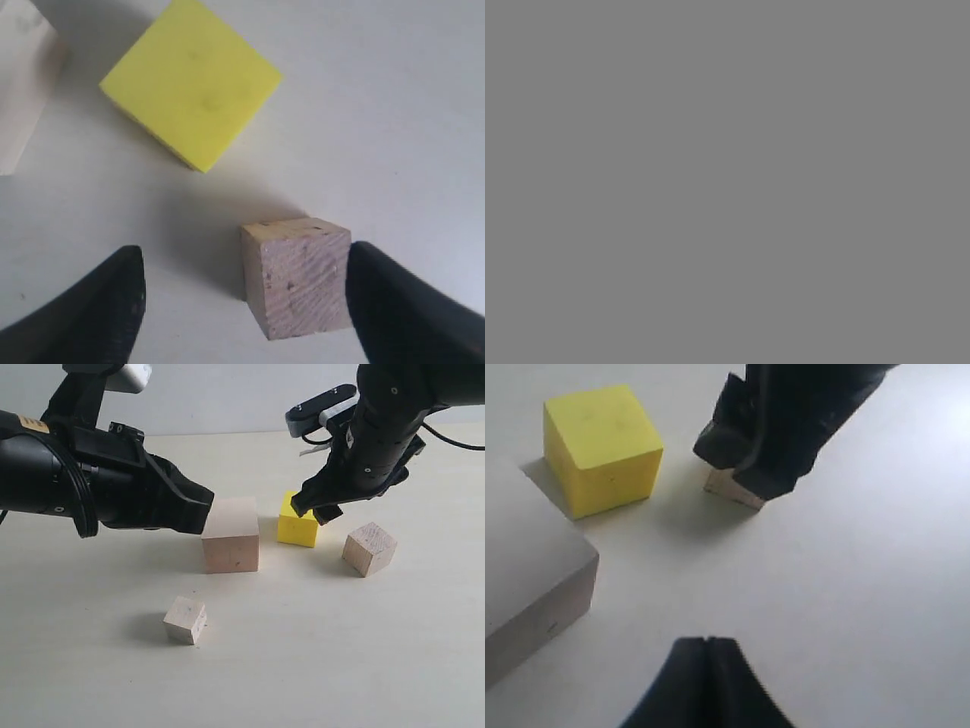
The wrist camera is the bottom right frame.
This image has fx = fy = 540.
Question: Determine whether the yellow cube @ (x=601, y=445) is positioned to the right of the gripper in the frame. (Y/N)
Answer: N

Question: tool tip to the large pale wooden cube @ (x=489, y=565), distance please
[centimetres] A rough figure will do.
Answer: It's 18 cm.

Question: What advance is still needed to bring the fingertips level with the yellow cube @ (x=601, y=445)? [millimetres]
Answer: The yellow cube @ (x=601, y=445) is 242 mm ahead.

